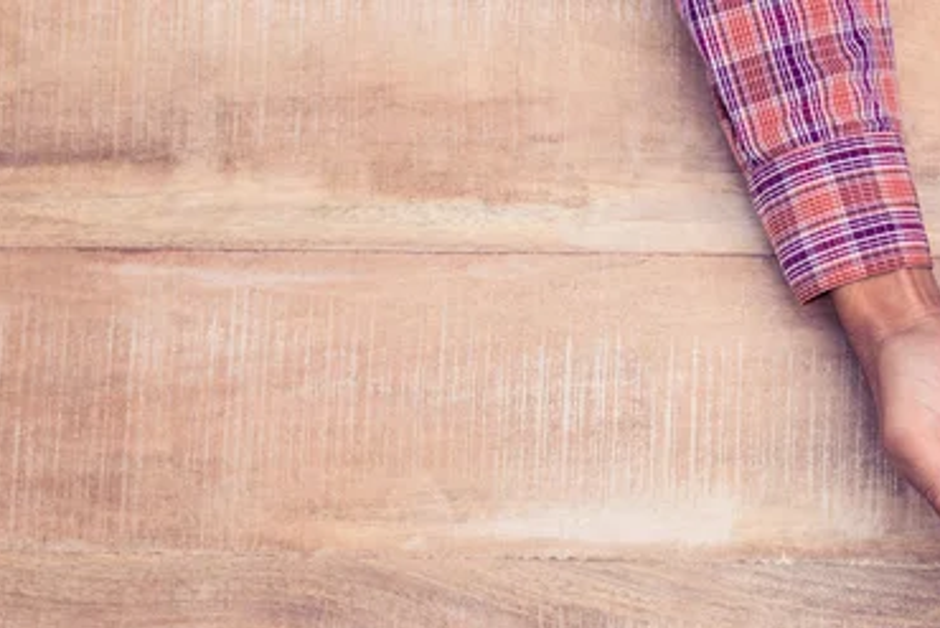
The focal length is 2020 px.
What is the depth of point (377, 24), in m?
1.093
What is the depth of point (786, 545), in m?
1.041
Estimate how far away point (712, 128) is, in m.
1.078
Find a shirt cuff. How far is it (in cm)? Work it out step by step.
Position in the image: (842, 212)
Endpoints: (755, 207), (920, 214)
Span in pixels = √((920 − 755)² + (214 − 207)²) = 165 px
True span ≈ 8.4 cm
Depth = focal length × true span ÷ span in pixels = 2020 × 8.4 ÷ 165 = 102.8 cm
